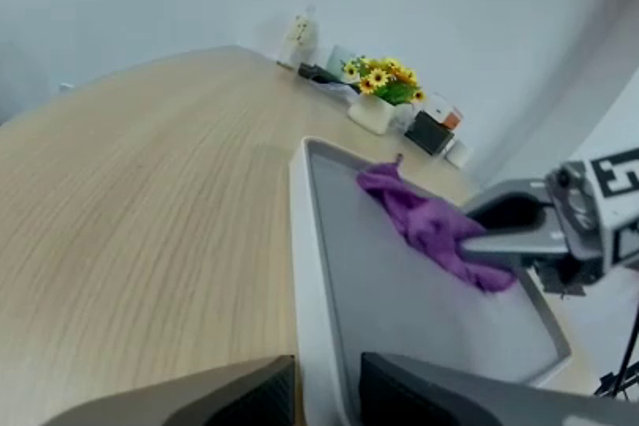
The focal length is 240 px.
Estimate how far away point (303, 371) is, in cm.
10.7
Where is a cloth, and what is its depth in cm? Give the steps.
Position in the image: (425, 215)
Edge pixels: (417, 250), (453, 206)
Span in pixels = sqrt((453 - 417)**2 + (250 - 206)**2) = 57 px
Real span ~ 5.2 cm
Distance = focal length * real span / span in pixels = 240 * 5.2 / 57 = 21.9 cm
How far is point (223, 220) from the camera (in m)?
0.153
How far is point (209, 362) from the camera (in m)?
0.095
